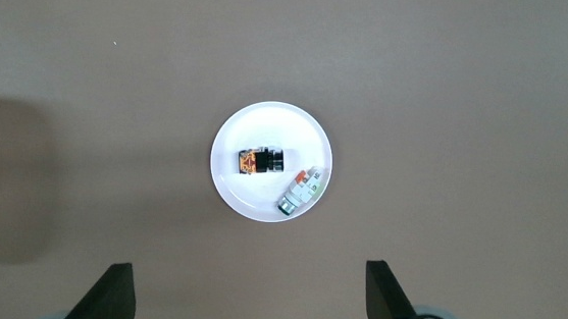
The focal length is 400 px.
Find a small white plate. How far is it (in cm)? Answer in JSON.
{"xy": [243, 197], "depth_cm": 61.1}
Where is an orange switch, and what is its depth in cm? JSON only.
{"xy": [261, 160], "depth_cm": 58.2}
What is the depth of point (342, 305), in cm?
63.2
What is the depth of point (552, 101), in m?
0.619
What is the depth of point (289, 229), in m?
0.621
